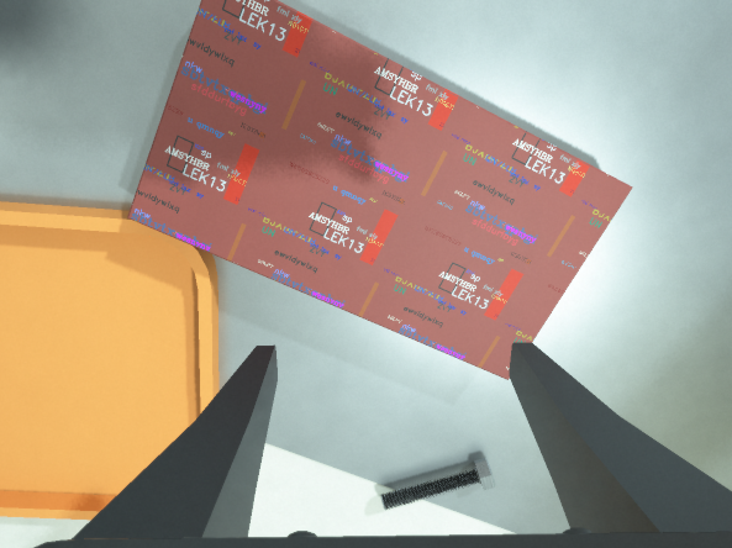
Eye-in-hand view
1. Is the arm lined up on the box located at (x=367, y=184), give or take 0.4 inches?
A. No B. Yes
A
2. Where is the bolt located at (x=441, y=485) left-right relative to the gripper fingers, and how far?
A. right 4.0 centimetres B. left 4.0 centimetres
A
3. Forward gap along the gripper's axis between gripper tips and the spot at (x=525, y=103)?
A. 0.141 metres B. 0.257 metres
A
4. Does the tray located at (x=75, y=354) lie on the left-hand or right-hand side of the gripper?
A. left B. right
A
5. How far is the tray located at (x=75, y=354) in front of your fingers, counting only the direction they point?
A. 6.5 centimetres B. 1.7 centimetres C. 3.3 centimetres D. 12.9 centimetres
D
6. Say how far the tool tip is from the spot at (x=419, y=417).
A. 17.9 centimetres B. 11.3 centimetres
A
